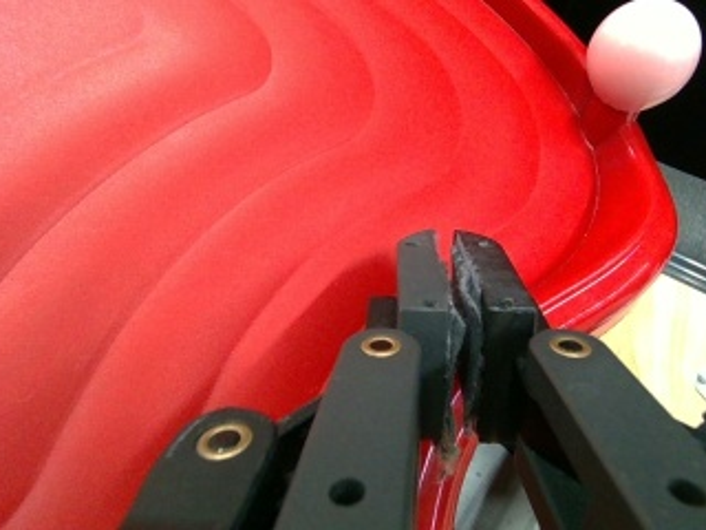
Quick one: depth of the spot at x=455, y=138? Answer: 14.2 centimeters
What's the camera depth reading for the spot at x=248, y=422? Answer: 6.3 centimeters
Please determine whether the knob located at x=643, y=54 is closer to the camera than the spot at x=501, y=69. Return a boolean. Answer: true
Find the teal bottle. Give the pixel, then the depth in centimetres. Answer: I don't see any teal bottle in this image.
